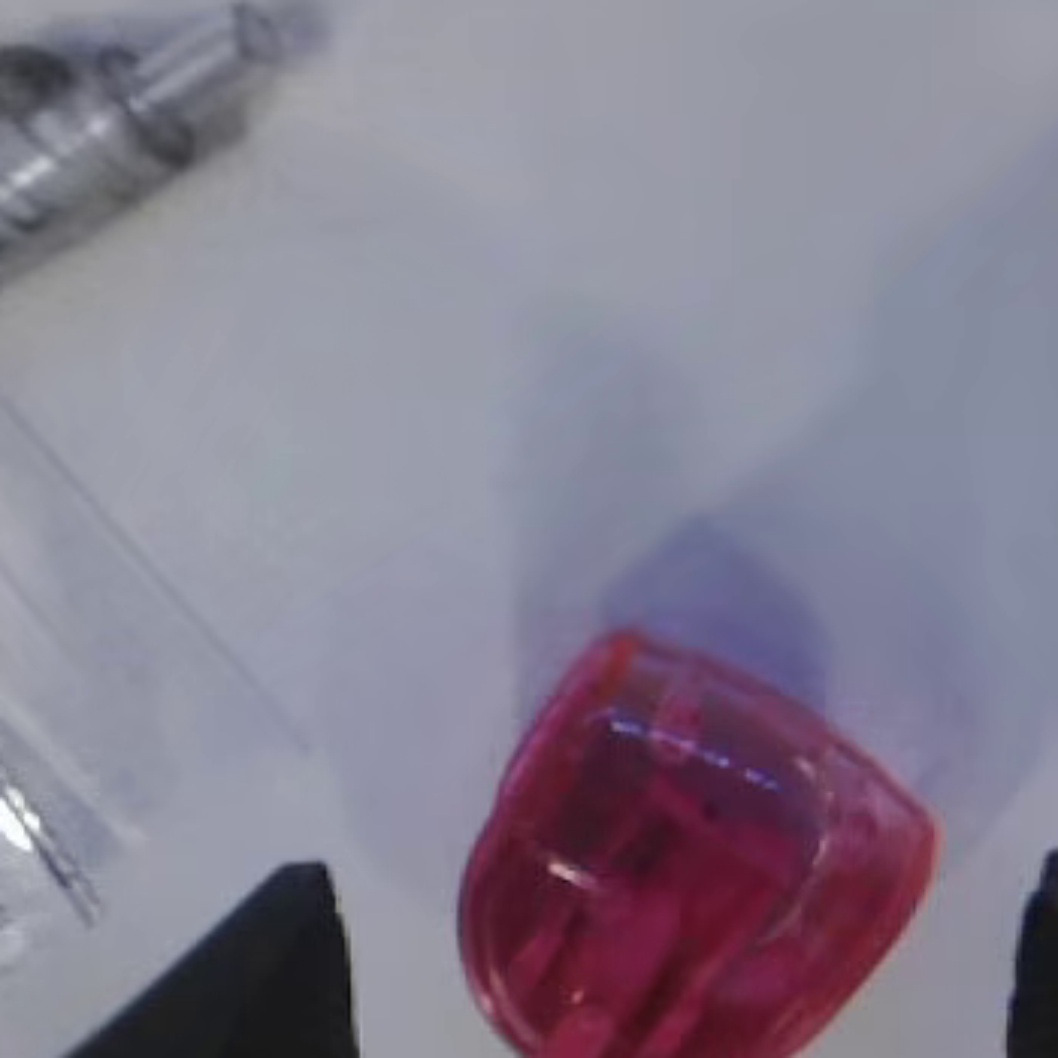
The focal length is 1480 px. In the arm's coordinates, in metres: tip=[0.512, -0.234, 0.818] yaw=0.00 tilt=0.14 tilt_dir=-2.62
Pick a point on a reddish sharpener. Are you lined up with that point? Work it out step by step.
Reddish sharpener: at (696, 866)
Spot straight below the gripper: (684, 818)
Offset right in the picture ~ 0.001 m
Offset up in the picture ~ -0.005 m
Picture right, in the arm's axes = (cos(yaw), sin(yaw)) = (cos(0.00), sin(0.00)) = (1.000, 0.000)
Picture up, in the arm's axes = (-sin(yaw), cos(yaw)) = (0.000, 1.000)
Move = offset right * picture right + offset up * picture up = 0.001 * (1.000, 0.000) + (-0.005) * (0.000, 1.000) = (0.001, -0.005) m
New position = tip + move = (0.512, -0.234) + (0.001, -0.005) = (0.513, -0.239) m
Distance to move = sqrt(0.001**2 + (-0.005)**2) = 0.005 m
Lined up (within 0.02 m)? 0.005 < 0.02, so yes
